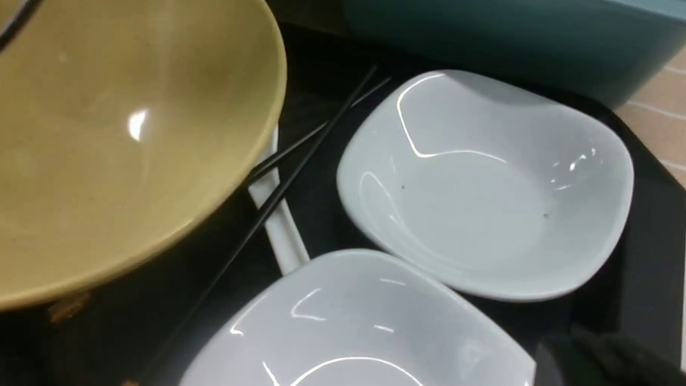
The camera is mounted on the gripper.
Prompt: How distant is the point at (x=305, y=297) from the white spoon handle located at (x=283, y=226)?
Response: 6.0 cm

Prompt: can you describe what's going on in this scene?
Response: a few dishes sit on a dark surface, including a big yellowish bowl and two shiny white dishes. a pair of thin black sticks that look like chopsticks lies between them, crossing over a white handle. part of a teal container shows at the top, next to a bit of tan tiled surface.

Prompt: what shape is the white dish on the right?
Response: a rounded square

Prompt: I'd like the distance from the camera to the white spoon handle located at (x=283, y=226).
Response: 34.4 cm

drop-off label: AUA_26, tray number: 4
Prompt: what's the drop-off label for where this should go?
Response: the drop-off label is AUA_26.

Prompt: Distance, the point at (x=538, y=86) to the point at (x=160, y=281)?
Response: 24.6 cm

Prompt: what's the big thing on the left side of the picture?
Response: it's a large, glossy yellowish bowl.

